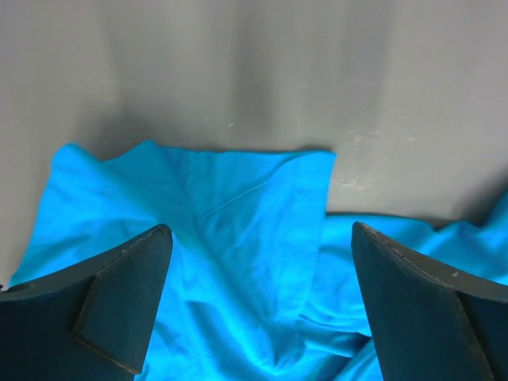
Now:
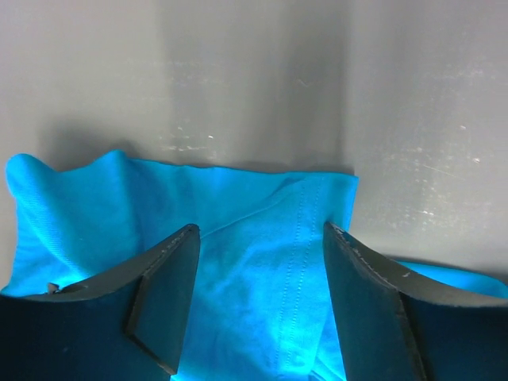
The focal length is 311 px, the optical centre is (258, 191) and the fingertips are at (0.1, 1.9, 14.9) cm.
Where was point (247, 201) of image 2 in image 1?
[254, 177]
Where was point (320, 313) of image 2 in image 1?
[311, 262]
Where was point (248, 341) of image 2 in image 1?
[252, 295]
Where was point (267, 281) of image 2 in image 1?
[269, 241]
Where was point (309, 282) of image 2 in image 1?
[301, 239]
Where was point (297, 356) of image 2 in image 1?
[292, 301]
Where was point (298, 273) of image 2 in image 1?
[293, 232]
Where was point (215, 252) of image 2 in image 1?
[227, 221]
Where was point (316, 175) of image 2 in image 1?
[305, 154]
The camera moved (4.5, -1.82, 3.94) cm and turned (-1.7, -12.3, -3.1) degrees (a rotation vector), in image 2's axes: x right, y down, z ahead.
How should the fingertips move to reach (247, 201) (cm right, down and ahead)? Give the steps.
Same point in image 1: (254, 177)
Lens distortion: small
Corrected for the turn = (254, 177) rotated by (1.7, 12.3, 3.1) degrees = (323, 169)
Disparity in x = 323 − 247 = 76 px
Pixels from centre = 323 − 258 = 65 px
Depth = (focal length × move right − pixels from centre × move ahead) / disparity = (311 × 4.5 − 65 × 3.94) / 76 = (1399.5 − 256.1) / 76 = 1143.4 / 76 = 15.0 cm
Right of the camera = (x − centre x) × depth / focal length = (247 − 258) × 15.0 / 311 = -0.5 cm
Down from the camera = (y − centre y) × depth / focal length = (201 − 191) × 15.0 / 311 = 0.5 cm
Offset = (right, down, depth) − fingertips = (-0.5, 0.5, 15.0) − (0.1, 1.9, 14.9) = (-0.6, -1.4, 0.1) cm
Between the fingers? maybe
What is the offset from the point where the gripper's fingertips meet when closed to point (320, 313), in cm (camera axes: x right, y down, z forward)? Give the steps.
Same point in image 1: (311, 262)
Lens distortion: small
Corrected for the turn = (311, 262) rotated by (1.7, 12.3, 3.1) degrees = (379, 261)
Disparity in x = 379 − 320 = 59 px
Pixels from centre = 379 − 258 = 121 px
Depth = (focal length × move right − pixels from centre × move ahead) / disparity = (311 × 4.5 − 121 × 3.94) / 59 = (1399.5 − 476.74) / 59 = 922.76 / 59 = 15.6 cm
Right of the camera = (x − centre x) × depth / focal length = (320 − 258) × 15.6 / 311 = 3.1 cm
Down from the camera = (y − centre y) × depth / focal length = (313 − 191) × 15.6 / 311 = 6.1 cm
Offset = (right, down, depth) − fingertips = (3.1, 6.1, 15.6) − (0.1, 1.9, 14.9) = (3.0, 4.2, 0.7) cm
Between the fingers? no
